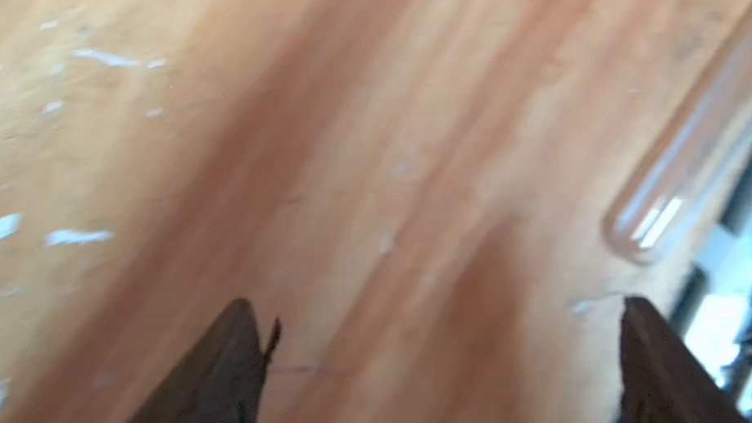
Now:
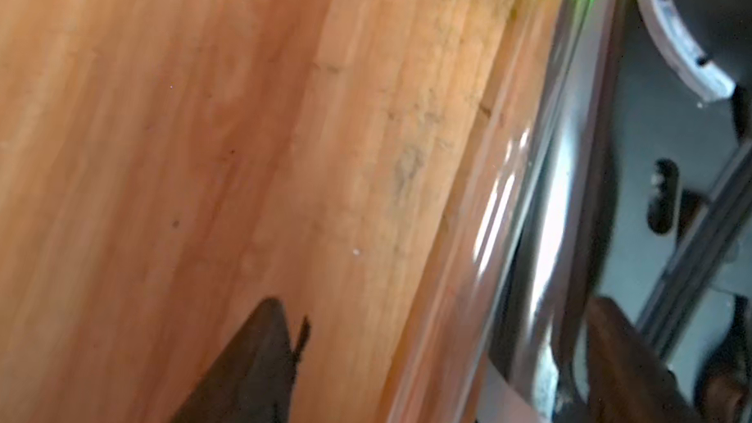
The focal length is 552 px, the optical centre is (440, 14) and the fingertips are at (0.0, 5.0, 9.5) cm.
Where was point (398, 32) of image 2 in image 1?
out of view
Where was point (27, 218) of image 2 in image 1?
out of view
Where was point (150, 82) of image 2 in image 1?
out of view
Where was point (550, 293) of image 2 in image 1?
out of view
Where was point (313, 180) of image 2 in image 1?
[609, 29]
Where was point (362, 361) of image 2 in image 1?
[621, 168]
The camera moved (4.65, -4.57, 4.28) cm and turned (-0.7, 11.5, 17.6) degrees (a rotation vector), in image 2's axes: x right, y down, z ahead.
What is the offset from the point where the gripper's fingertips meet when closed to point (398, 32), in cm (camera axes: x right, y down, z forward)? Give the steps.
In image 1: out of view, so can't triangulate
Depth ≈ 14.3 cm
Right of the camera = (x − centre x) × depth / focal length = (398 − 440) × 14.3 / 552 = -1.1 cm
Down from the camera = (y − centre y) × depth / focal length = (32 − 14) × 14.3 / 552 = 0.5 cm
Offset = (right, down, depth) − fingertips = (-1.1, 0.5, 14.3) − (0.0, 5.0, 9.5) = (-1.1, -4.5, 4.8) cm
If I closed now, would that point be between the fingertips? no
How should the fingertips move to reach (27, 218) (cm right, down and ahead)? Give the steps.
In image 1: out of view, so can't triangulate
Depth ≈ 12.9 cm
Right of the camera ≈ -9.7 cm
Down from the camera ≈ 4.5 cm
Offset = (right, down, depth) − fingertips = (-9.7, 4.5, 12.9) − (0.0, 5.0, 9.5) = (-9.7, -0.5, 3.4) cm
If I closed now, would that point be between the fingertips? no
